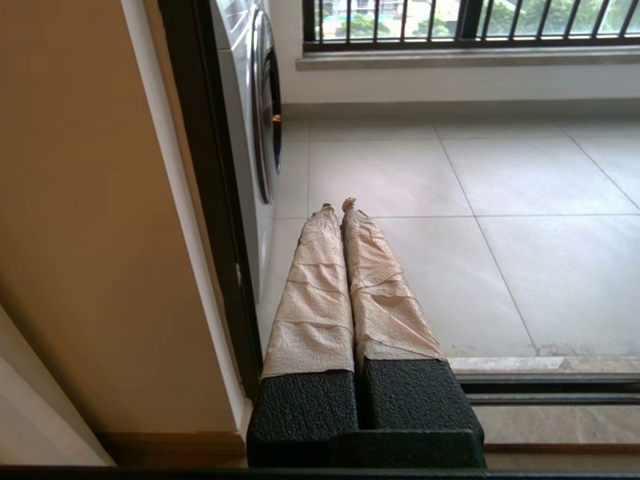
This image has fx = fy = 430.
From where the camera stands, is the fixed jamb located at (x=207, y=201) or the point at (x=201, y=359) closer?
The fixed jamb located at (x=207, y=201)

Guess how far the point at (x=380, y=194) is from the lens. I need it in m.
~2.010 meters

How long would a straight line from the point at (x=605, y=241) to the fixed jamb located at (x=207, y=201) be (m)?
~1.603 meters

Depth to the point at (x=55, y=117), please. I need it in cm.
~54.4 centimeters

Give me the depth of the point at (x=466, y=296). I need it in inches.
~58.6 inches

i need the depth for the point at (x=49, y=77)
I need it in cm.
~50.7 centimeters

